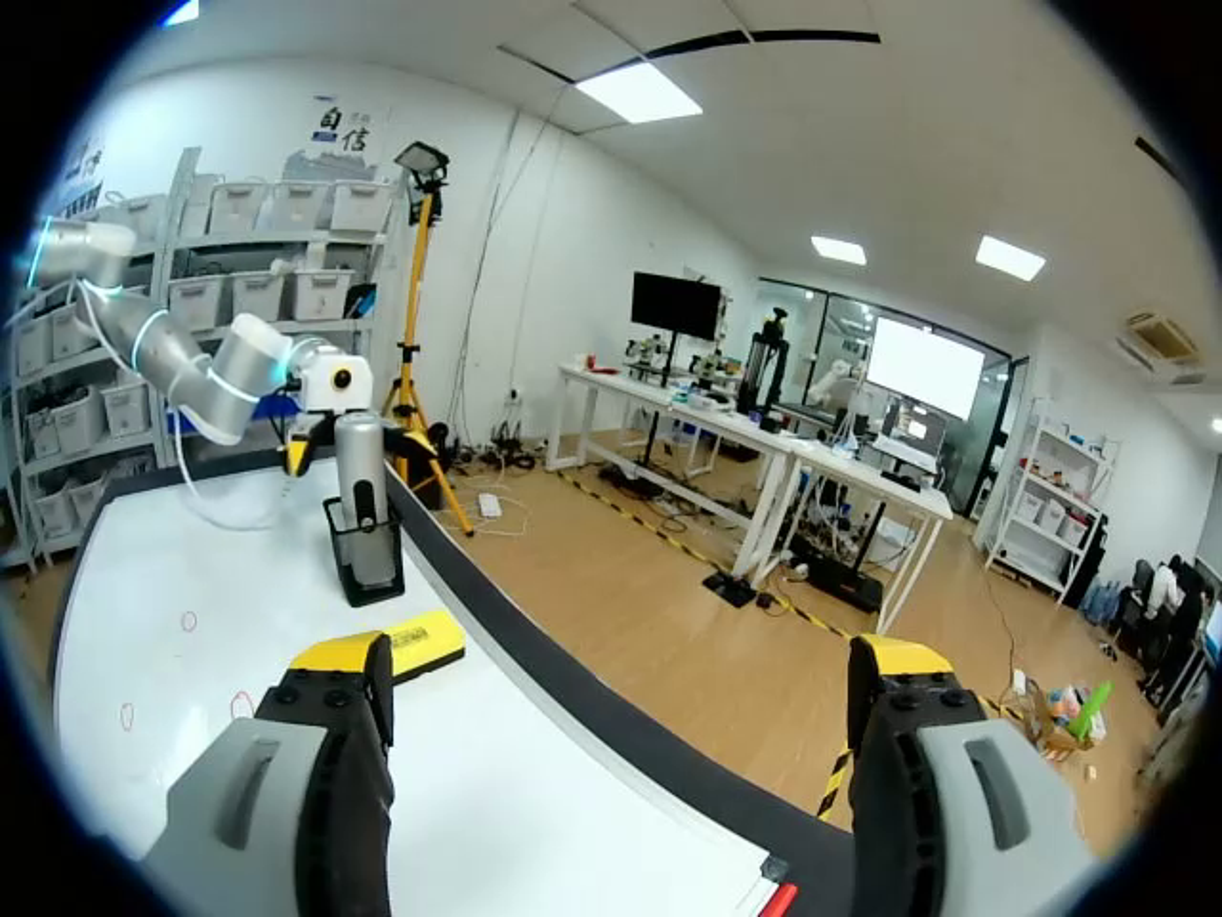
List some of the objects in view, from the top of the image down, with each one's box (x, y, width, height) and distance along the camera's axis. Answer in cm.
1. white storage bin: [330, 180, 61, 53], 118.8 cm
2. white storage bin: [294, 269, 59, 52], 128.8 cm
3. black monitor: [632, 271, 90, 69], 242.7 cm
4. white desk: [752, 439, 201, 193], 129.9 cm
5. black holder: [323, 497, 82, 111], 33.8 cm

